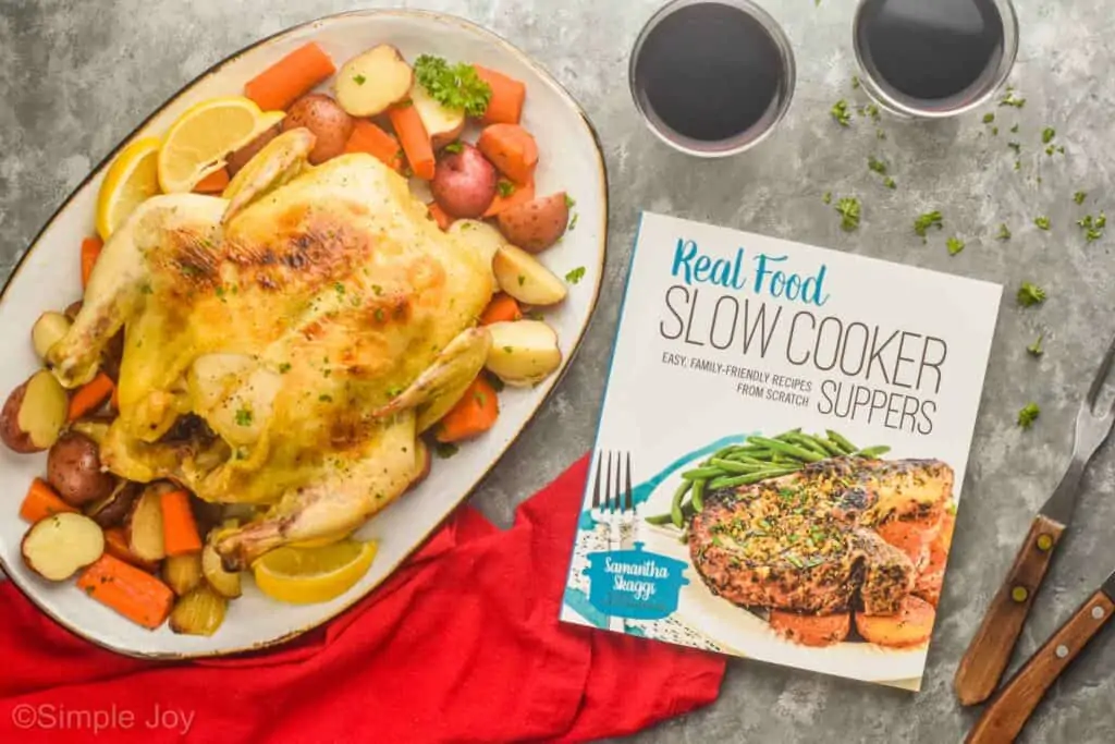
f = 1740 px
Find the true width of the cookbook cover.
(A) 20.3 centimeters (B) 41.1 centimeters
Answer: (A)
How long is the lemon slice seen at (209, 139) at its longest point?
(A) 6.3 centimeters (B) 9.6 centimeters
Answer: (A)
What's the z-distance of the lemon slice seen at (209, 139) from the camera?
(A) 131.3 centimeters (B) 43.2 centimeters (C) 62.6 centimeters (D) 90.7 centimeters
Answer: (D)
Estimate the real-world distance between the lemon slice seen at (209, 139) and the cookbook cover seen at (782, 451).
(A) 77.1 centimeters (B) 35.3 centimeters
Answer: (B)
